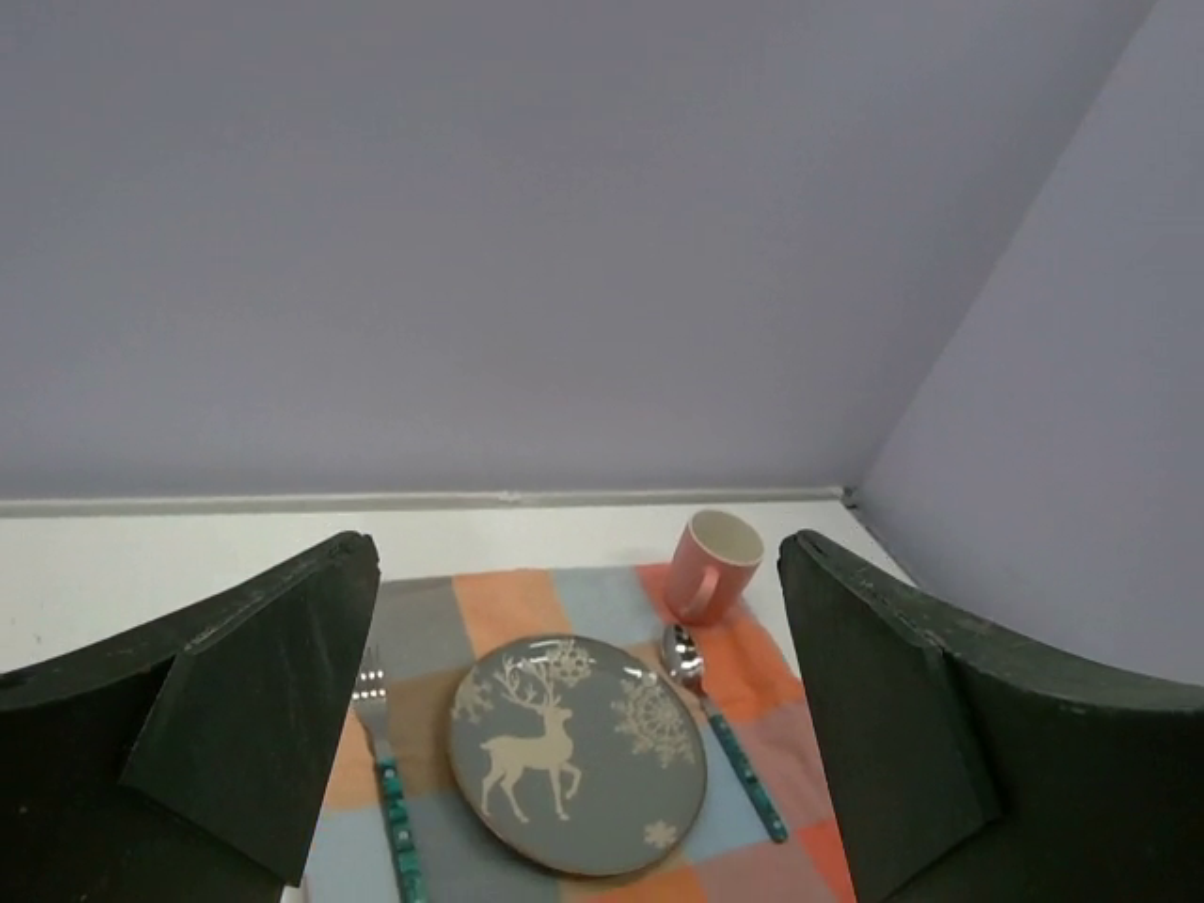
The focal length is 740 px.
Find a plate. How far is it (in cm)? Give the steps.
Pixel: (578, 760)
Endpoints: (455, 693), (696, 814)
Size in pixels = √((696 − 455)² + (814 − 693)²) = 270 px
Real size ≈ 21.0 cm
Distance = focal length × real size ÷ size in pixels = 740 × 21.0 ÷ 270 = 57.6 cm
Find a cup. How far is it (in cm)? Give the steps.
Pixel: (721, 550)
Endpoints: (683, 623), (736, 517)
Size in pixels = √((736 − 683)² + (623 − 517)²) = 119 px
Real size ≈ 12.0 cm
Distance = focal length × real size ÷ size in pixels = 740 × 12.0 ÷ 119 = 74.6 cm
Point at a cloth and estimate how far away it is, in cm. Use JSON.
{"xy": [433, 625], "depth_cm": 65.1}
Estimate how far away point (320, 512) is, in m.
0.73
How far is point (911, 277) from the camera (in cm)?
87.5
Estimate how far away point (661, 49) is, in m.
0.61
